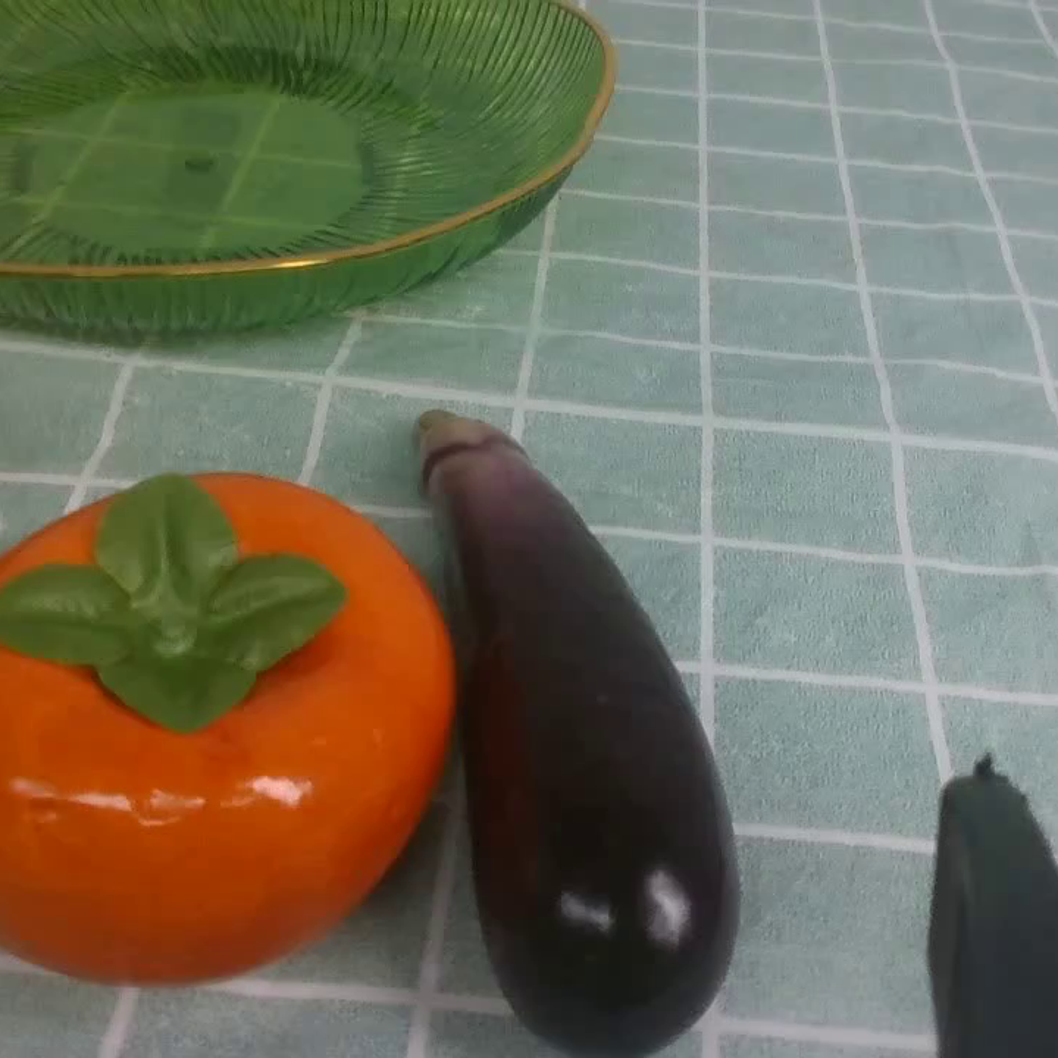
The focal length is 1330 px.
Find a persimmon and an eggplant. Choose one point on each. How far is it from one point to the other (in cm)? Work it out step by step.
Persimmon: at (177, 714), depth ≈ 18.1 cm
Eggplant: at (601, 832), depth ≈ 18.4 cm
Difference in the image plane ≈ 6.0 cm
Depth difference = 18.4 - 18.1 = 0.3 cm
Straight-line distance = √(difference in the image plane² + depth difference²) = √(6.0² + 0.3²) = 6.0 cm
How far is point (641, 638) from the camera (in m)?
0.226
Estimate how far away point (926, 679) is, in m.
0.276
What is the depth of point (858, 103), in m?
0.489
